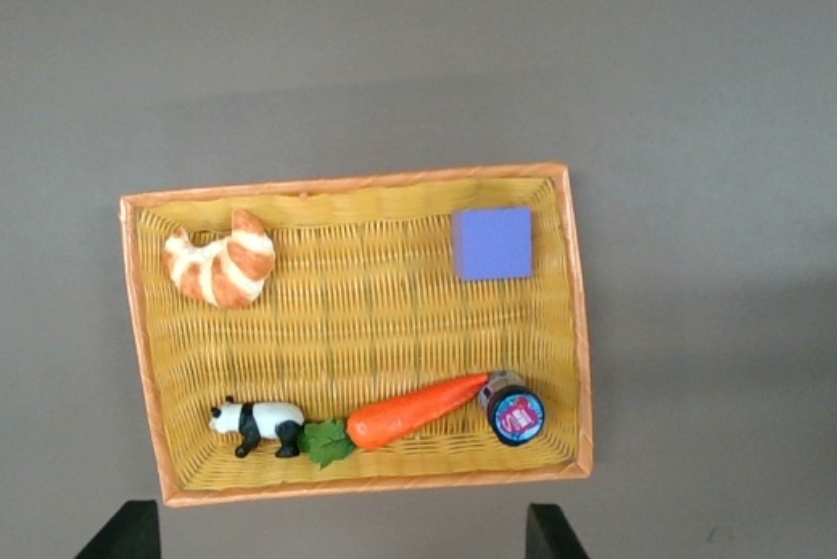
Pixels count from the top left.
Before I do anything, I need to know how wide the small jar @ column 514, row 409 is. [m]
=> 0.046 meters.
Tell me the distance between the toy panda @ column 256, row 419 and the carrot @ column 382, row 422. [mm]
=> 119 millimeters.
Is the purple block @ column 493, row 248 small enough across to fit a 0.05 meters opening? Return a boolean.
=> False
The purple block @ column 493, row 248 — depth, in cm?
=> 54.3 centimeters.
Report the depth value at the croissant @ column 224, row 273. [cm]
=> 56.0 centimeters.
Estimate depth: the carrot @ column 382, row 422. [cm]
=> 58.9 centimeters.
